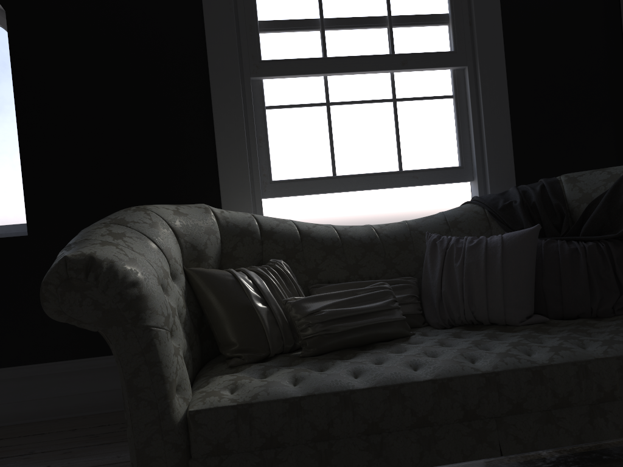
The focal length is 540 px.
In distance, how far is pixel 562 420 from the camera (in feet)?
5.94

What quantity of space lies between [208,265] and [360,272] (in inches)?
29.8

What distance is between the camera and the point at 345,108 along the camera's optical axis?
3.37 meters

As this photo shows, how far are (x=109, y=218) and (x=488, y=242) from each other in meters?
1.66

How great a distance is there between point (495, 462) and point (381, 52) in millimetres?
2967

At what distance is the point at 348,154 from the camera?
133 inches

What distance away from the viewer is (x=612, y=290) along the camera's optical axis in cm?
240

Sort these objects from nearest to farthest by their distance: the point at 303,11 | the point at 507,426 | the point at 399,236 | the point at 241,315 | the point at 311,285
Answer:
the point at 507,426
the point at 241,315
the point at 311,285
the point at 399,236
the point at 303,11

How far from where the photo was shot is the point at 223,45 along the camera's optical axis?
316 cm

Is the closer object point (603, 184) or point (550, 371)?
point (550, 371)

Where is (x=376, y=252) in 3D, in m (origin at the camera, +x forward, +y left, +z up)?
(2.73, -0.33, -0.04)

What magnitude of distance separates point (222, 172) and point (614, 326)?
2137mm

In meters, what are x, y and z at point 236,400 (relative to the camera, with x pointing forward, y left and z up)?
(1.72, 0.24, -0.50)

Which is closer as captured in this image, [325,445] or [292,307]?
[325,445]

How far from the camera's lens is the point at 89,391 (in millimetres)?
3174

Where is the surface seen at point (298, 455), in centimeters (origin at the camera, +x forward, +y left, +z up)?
(171, 4, -67)

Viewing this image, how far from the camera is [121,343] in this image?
5.32 ft

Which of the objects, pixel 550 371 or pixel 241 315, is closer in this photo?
pixel 550 371

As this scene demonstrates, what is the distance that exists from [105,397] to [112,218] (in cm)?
152

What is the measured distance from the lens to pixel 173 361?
1.72m

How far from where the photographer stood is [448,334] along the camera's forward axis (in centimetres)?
230

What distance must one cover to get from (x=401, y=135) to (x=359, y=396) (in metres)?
2.10

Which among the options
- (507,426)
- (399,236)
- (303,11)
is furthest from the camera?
(303,11)
